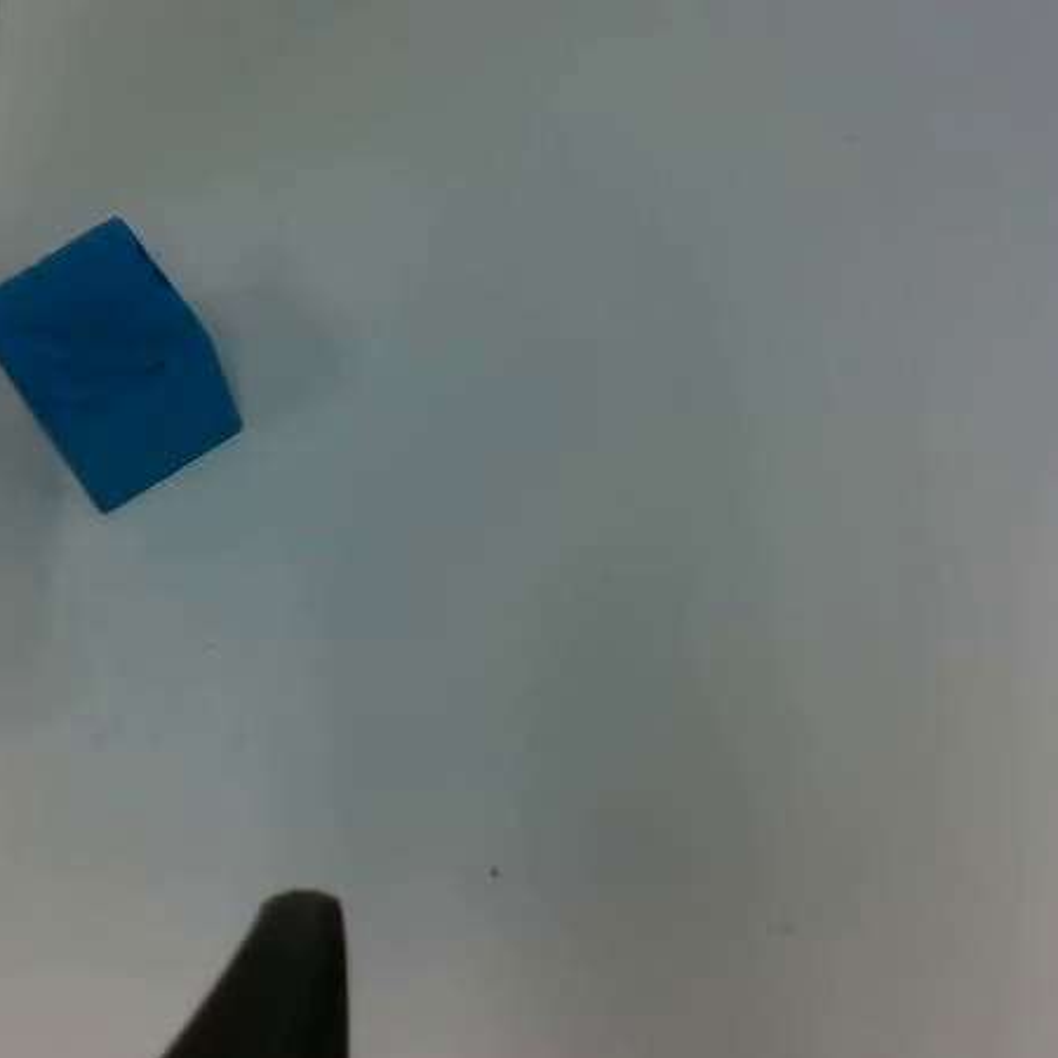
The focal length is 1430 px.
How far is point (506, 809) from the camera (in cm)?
37.9
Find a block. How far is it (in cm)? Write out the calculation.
Position in the image: (102, 363)
Opposite edges: (43, 257), (182, 467)
Size in pixels = √((182 - 43)² + (467 - 257)²) = 252 px
Actual size ≈ 6.8 cm
Depth = focal length × actual size / size in pixels = 1430 × 6.8 / 252 = 38.6 cm
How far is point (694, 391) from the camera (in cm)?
42.5
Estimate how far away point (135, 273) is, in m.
0.387
